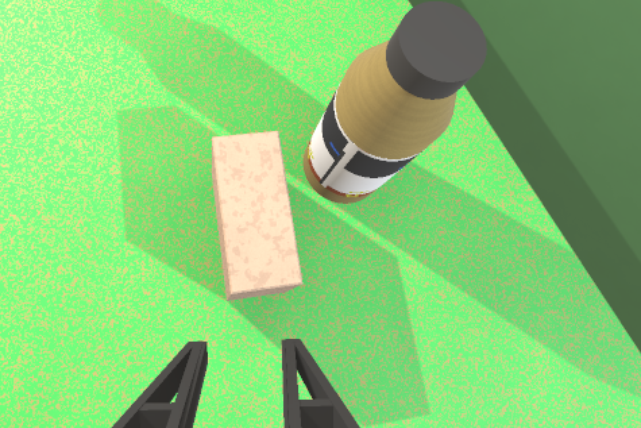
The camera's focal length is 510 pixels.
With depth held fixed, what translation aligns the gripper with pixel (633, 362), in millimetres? Just 204 mm to the right and 90 mm down.
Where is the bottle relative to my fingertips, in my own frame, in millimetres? 50 mm to the right, 55 mm up and 74 mm forward from the fingertips.
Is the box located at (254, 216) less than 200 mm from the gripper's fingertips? yep
